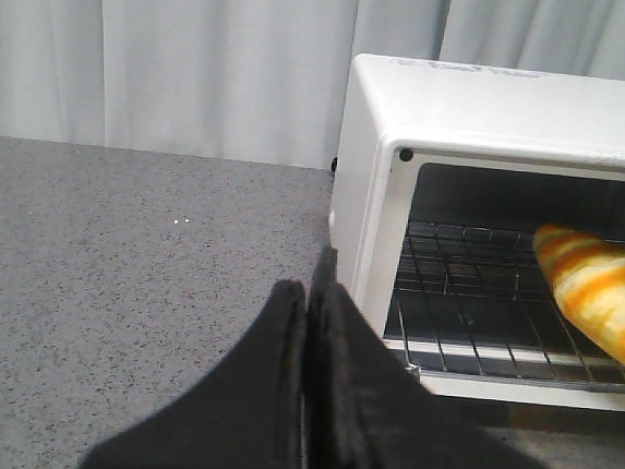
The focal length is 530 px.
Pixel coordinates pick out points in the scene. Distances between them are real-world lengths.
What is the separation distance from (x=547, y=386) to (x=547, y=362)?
2.2cm

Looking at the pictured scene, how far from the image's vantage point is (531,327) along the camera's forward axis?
1.454ft

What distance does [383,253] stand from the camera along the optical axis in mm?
341

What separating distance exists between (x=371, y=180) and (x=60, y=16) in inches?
20.10

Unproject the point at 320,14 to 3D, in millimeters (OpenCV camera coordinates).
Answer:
(9, -268, 639)

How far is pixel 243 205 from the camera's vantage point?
0.627 meters

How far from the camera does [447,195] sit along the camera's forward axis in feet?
1.672

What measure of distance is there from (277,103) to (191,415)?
661 millimetres

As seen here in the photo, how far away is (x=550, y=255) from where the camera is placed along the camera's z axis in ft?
1.306

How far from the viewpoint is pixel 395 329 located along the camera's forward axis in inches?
15.68

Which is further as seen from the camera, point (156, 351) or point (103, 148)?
point (103, 148)

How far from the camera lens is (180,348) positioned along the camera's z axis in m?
0.422

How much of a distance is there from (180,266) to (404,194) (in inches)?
10.54

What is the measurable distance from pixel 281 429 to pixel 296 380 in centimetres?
2.1

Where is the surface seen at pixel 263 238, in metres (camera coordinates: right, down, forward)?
(-0.052, 0.004, 0.571)

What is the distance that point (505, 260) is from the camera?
1.671 feet

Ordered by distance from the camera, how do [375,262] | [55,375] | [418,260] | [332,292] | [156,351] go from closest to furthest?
[332,292], [375,262], [55,375], [156,351], [418,260]

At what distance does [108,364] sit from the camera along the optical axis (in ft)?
1.313

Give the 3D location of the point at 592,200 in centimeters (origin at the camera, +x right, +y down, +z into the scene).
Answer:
(26.7, -3.3, 51.2)

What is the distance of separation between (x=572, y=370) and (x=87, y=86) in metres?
0.621

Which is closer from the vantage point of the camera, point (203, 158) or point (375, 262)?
point (375, 262)

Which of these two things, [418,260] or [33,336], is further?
[418,260]

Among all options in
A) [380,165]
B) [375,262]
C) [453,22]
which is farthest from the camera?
[453,22]
